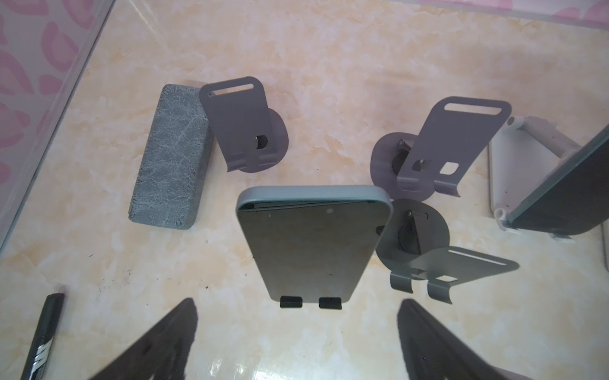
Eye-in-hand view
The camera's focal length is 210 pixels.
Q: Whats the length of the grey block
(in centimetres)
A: 15.8 cm, roughly.
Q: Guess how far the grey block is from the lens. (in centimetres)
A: It's roughly 23.7 cm from the lens.
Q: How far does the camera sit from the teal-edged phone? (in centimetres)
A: Around 10.4 cm.
